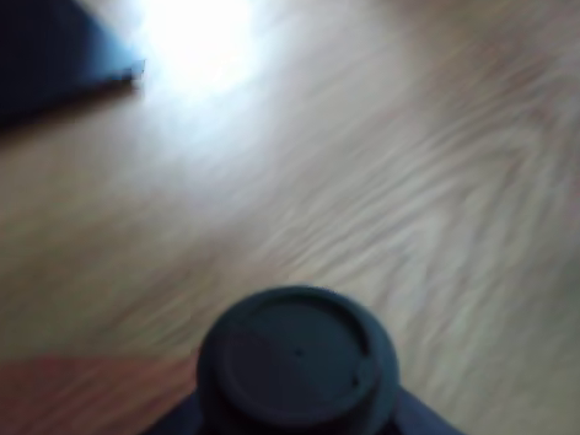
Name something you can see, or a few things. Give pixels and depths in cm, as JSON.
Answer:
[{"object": "wood-grain table", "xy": [392, 173], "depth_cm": 22.3}, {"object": "dark grey coffee capsule", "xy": [296, 377], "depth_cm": 8.6}]

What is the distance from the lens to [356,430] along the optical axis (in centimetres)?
8.3

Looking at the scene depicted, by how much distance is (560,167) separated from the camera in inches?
9.47

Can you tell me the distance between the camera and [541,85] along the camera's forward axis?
27.7cm

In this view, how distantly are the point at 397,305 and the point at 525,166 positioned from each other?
96mm

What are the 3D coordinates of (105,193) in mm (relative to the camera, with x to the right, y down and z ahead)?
(-64, -8, 192)

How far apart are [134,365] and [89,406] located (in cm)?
1.6

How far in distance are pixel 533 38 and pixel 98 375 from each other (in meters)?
0.272

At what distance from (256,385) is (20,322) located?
0.334 ft

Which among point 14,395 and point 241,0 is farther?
point 241,0

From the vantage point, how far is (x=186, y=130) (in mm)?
219

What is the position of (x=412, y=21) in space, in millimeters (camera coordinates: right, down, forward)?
(62, -100, 296)

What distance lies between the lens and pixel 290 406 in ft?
0.269

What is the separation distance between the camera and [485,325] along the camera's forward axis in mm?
185

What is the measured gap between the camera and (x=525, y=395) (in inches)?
6.72

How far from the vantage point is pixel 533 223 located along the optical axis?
8.58 inches

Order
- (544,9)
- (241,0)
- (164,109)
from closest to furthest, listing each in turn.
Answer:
(164,109) → (241,0) → (544,9)

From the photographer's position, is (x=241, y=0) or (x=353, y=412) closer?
(x=353, y=412)
